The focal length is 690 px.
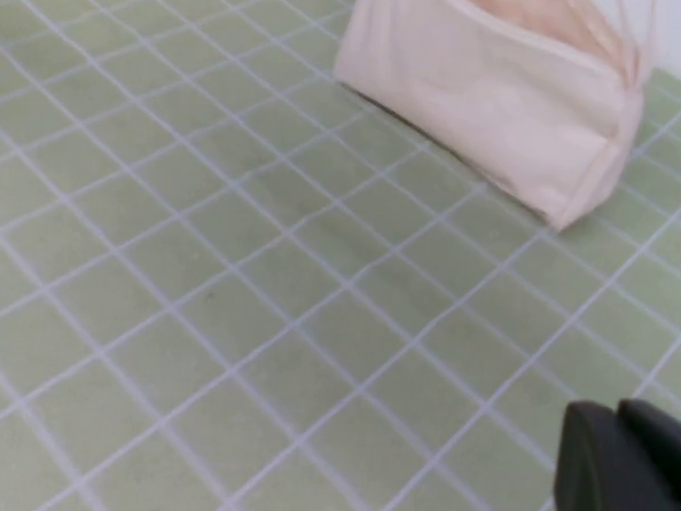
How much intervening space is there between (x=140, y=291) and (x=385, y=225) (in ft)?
0.47

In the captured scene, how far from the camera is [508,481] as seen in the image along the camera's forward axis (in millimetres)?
319

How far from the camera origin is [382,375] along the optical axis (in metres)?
0.34

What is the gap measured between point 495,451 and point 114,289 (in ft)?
0.68

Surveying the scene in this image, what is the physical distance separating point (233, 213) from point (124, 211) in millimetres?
60

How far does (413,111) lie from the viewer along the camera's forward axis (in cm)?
43.1

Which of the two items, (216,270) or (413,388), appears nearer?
(413,388)

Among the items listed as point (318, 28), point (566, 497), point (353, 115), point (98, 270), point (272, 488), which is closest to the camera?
point (566, 497)

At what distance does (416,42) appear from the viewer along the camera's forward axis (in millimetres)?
404

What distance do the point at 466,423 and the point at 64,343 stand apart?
0.20 meters

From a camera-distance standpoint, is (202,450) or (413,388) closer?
(202,450)

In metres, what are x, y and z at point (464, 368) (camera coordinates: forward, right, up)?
(0.354, 0.063, -0.058)

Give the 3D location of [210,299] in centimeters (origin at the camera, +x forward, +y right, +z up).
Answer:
(36.1, -6.8, -2.3)

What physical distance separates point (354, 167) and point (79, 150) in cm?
16.6

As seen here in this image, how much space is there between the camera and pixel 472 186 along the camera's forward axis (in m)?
0.44

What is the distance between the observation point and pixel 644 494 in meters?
0.09

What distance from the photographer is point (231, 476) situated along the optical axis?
0.30 metres

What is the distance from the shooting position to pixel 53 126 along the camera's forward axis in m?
0.43

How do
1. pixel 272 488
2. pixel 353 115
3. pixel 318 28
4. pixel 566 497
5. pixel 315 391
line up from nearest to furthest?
1. pixel 566 497
2. pixel 272 488
3. pixel 315 391
4. pixel 353 115
5. pixel 318 28

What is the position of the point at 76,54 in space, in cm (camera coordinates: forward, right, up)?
(47.6, -17.9, 13.6)

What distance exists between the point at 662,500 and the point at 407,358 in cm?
27.1

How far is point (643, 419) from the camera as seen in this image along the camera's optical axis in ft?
0.35

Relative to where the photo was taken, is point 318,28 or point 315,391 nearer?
point 315,391
